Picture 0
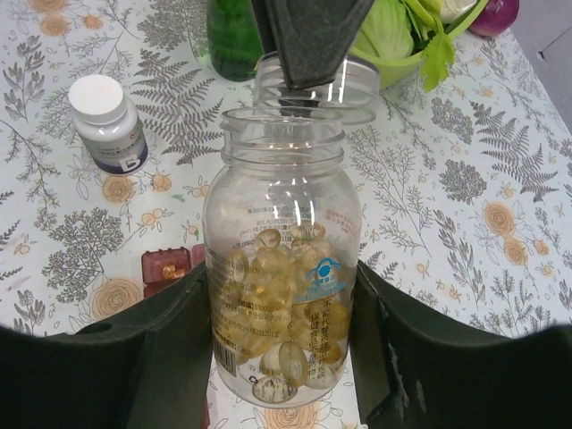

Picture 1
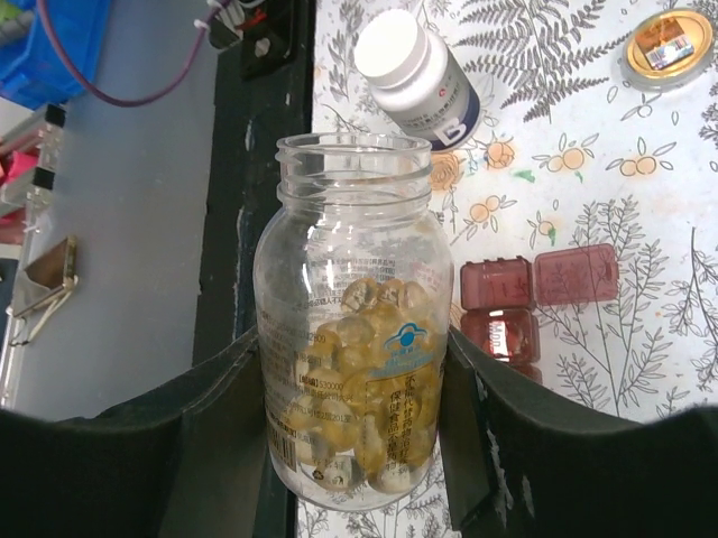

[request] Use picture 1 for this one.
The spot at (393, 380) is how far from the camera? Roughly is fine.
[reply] Roughly 10 cm
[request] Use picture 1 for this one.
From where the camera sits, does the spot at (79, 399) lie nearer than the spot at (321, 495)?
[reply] No
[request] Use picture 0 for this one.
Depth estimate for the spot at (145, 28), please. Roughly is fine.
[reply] Roughly 41 cm
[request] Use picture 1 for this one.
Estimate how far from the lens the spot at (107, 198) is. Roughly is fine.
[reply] Roughly 56 cm
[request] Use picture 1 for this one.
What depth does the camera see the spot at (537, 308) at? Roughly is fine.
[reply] Roughly 25 cm
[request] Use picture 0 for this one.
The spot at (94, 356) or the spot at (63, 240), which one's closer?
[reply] The spot at (94, 356)
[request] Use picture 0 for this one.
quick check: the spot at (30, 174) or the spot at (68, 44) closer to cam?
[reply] The spot at (30, 174)
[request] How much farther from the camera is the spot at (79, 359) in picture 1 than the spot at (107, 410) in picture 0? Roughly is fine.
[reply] 46 cm
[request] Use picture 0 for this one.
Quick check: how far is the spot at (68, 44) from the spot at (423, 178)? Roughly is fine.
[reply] Roughly 42 cm
